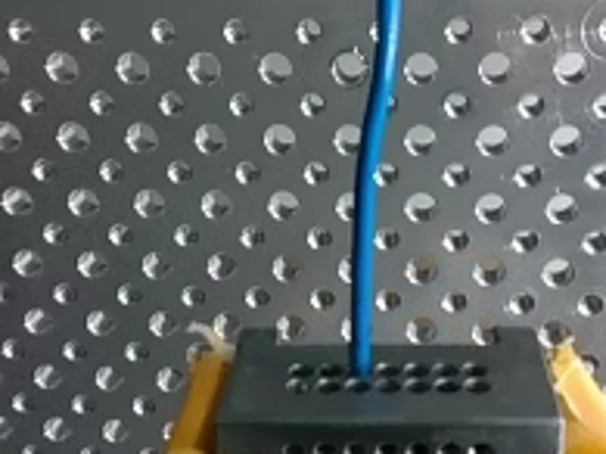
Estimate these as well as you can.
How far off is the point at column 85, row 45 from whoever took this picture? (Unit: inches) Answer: 10.4
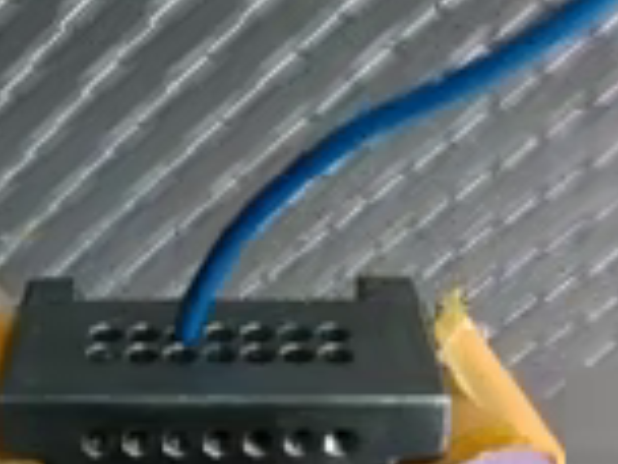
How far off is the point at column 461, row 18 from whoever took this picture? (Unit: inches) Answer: 10.0
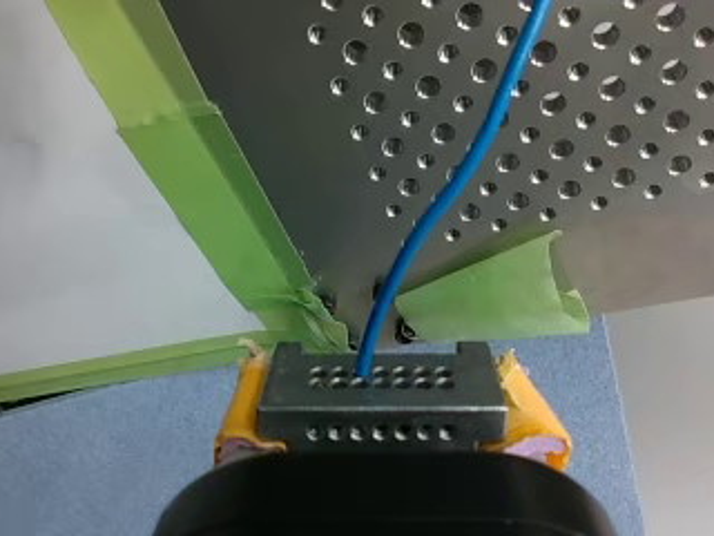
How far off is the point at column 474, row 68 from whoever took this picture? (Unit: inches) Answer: 9.4
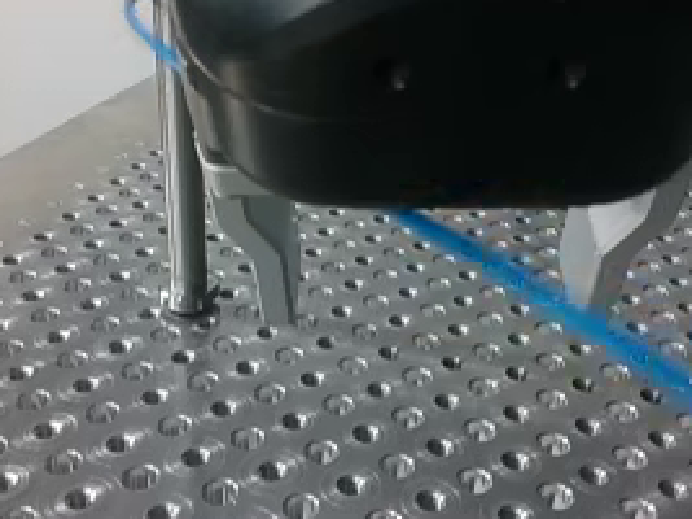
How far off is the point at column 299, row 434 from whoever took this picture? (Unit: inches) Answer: 8.3
